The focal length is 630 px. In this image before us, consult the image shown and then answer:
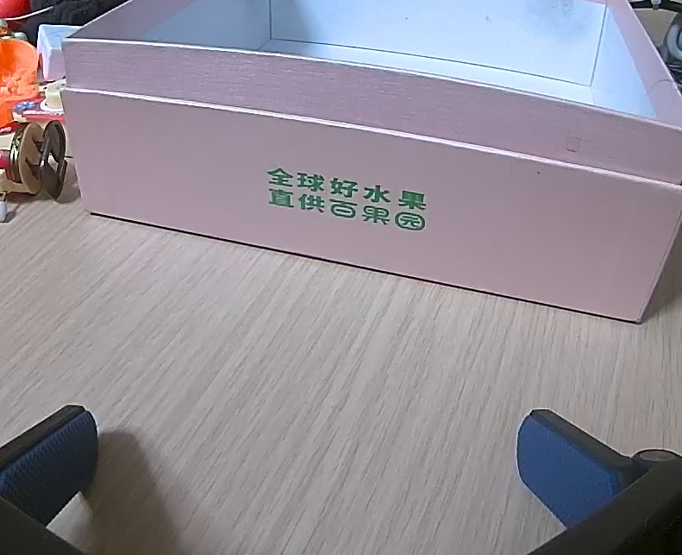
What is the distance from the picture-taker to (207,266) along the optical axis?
0.200 metres

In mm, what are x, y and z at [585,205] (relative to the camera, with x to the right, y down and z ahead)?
(65, -19, 164)

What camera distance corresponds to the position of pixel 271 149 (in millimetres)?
180

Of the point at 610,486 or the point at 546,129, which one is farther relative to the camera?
the point at 546,129

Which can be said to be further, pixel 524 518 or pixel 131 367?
pixel 131 367

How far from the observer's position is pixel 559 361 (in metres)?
0.174

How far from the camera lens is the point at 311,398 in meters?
0.162

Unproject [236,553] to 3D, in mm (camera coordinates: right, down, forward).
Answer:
(-22, 58, 127)

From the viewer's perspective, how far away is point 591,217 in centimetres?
16.6

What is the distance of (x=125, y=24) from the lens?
205mm

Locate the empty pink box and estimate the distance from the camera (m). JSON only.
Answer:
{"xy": [384, 190], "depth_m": 0.179}

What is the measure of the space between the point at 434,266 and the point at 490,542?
0.086m

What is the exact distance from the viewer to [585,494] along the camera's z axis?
0.103 metres

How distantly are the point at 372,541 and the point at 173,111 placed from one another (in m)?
0.128

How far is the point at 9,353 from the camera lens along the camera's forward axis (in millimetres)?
167

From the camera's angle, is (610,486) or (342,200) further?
(342,200)

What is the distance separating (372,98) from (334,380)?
73 mm

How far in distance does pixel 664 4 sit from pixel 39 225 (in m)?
0.342
